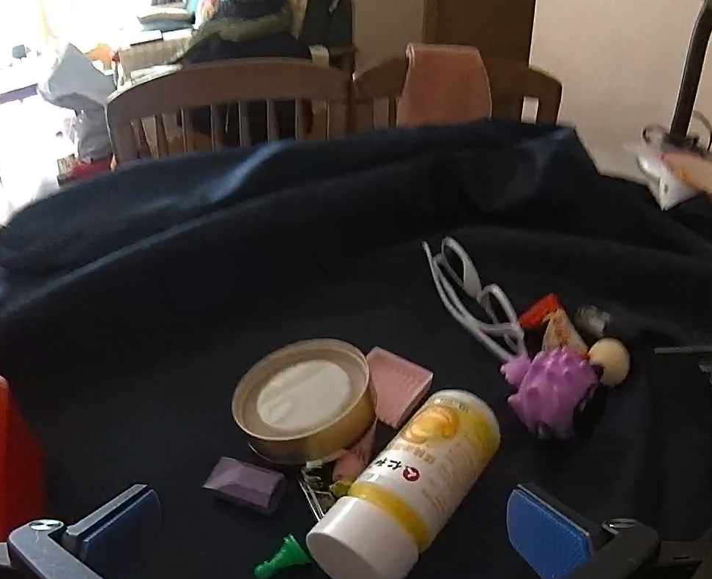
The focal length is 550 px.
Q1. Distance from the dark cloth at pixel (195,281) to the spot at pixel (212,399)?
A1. 0.091 m

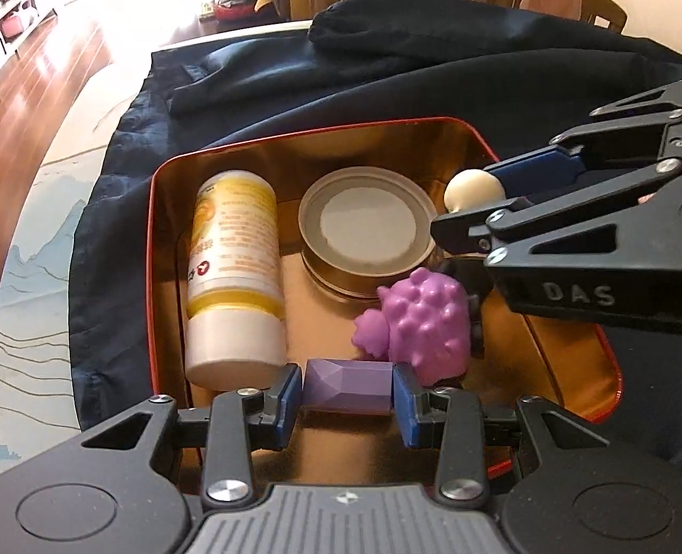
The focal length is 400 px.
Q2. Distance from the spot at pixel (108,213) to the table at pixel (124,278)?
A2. 0.048 m

